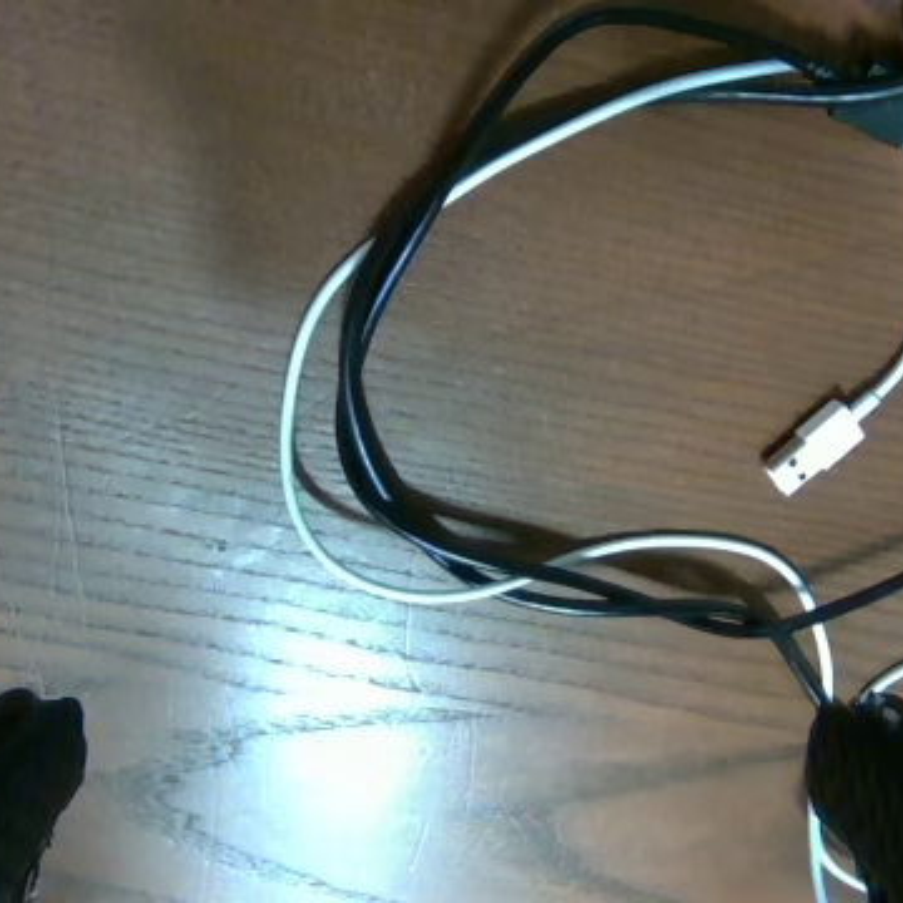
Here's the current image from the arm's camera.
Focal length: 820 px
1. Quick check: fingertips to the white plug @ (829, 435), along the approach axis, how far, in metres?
0.125
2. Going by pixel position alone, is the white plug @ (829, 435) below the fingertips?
no
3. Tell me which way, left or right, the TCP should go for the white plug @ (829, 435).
right
